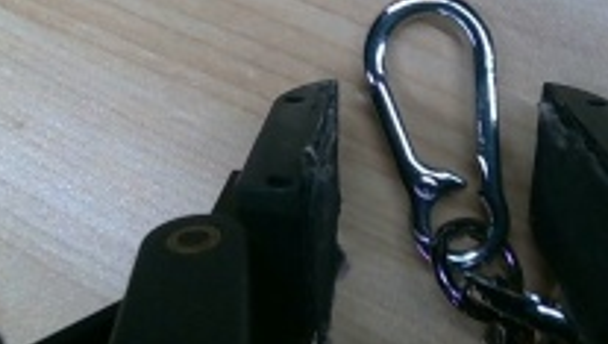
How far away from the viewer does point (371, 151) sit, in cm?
Looks like 11.0 cm.
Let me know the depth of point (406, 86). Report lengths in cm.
About 10.8 cm from the camera.
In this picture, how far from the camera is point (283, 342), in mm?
The camera is 78 mm from point (283, 342).
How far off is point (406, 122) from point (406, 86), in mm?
It's about 6 mm.
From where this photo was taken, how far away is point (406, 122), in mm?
I'd say 108 mm.
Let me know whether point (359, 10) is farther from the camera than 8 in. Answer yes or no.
No
